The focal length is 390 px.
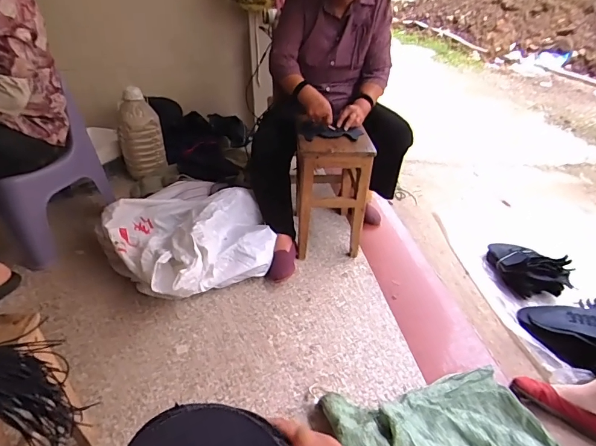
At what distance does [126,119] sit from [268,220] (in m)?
0.804

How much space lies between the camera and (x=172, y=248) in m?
1.196

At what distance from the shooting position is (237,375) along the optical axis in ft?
3.345

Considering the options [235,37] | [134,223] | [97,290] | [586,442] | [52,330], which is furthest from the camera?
[235,37]

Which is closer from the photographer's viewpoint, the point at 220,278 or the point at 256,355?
the point at 256,355

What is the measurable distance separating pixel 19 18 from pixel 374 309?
1302 mm

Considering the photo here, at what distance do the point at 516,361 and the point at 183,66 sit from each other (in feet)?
7.119

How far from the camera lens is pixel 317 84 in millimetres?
1440

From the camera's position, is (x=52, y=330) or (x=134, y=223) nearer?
(x=52, y=330)

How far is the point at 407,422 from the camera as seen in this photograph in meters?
0.901

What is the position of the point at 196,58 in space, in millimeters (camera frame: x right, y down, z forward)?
(-580, -938, 2224)

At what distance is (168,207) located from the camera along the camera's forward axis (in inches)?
56.09

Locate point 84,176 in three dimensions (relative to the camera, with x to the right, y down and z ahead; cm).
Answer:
(-77.9, -17.1, 142.3)

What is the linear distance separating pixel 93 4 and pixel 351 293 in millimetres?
2143

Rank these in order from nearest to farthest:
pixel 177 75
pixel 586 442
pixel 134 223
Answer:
pixel 586 442 → pixel 134 223 → pixel 177 75

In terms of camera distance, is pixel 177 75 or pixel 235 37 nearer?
pixel 235 37

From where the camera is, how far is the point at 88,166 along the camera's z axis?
1.431 meters

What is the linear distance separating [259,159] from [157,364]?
0.800 m

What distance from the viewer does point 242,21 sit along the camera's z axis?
2.008 m

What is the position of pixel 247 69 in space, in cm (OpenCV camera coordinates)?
(-27.5, -84.2, 212.8)

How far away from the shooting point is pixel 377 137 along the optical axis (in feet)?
5.199

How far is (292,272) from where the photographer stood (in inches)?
52.73

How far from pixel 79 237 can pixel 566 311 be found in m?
1.767
